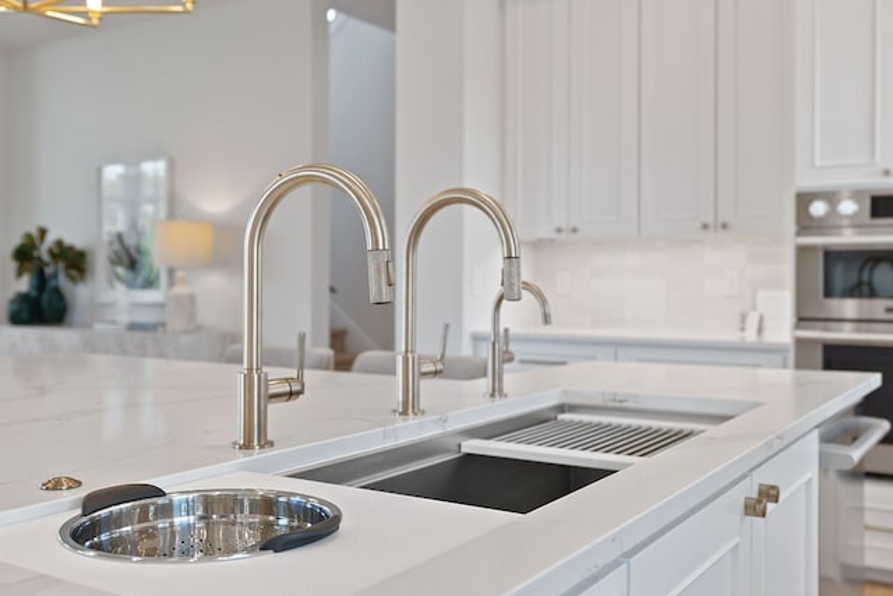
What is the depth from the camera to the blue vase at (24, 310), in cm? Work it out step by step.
Edges: (24, 291), (24, 325)
Physical size parallel to the image plane ≈ 23.5 cm
Size in the image = 325 - 291 = 34 px
Focal length ≈ 900 px
Distance from the camera = focal length · physical size / size in the image = 900 · 23.5 / 34 = 622.1 cm
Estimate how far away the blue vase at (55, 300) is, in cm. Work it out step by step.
Edges: (54, 268), (54, 325)
Physical size parallel to the image plane ≈ 39.4 cm
Size in the image = 325 - 268 = 57 px
Distance from the camera = focal length · physical size / size in the image = 900 · 39.4 / 57 = 622.1 cm
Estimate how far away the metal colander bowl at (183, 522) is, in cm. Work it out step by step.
Edges: (61, 525), (339, 525)
Physical size parallel to the image plane ≈ 30.5 cm
Size in the image = 339 - 61 = 278 px
Distance from the camera = focal length · physical size / size in the image = 900 · 30.5 / 278 = 98.7 cm
